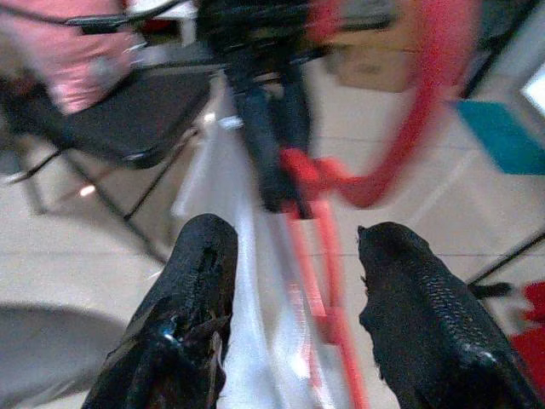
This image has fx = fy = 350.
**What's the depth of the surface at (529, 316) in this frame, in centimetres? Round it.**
86 centimetres.

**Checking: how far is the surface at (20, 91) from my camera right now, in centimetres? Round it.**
Its depth is about 85 centimetres.

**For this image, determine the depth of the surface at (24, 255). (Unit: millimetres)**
Approximately 933 millimetres.

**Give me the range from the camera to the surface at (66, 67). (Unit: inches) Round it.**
Looks like 30 inches.

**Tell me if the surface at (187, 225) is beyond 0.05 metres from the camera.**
yes

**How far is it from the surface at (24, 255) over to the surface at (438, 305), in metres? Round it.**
1.13 metres

